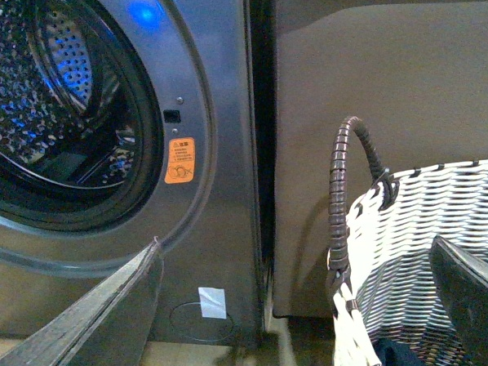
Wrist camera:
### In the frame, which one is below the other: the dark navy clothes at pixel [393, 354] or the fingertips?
The dark navy clothes at pixel [393, 354] appears below the fingertips in the frame.

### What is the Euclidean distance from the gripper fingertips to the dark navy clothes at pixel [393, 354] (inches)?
About 16.3 inches straight-line.

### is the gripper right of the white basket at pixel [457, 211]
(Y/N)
N

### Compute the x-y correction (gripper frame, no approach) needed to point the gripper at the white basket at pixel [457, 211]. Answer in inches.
It's 8.8 inches to the right and 6.3 inches down in the gripper's frame.

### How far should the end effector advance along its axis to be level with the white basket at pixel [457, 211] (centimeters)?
23.4 centimeters in the pointing direction.

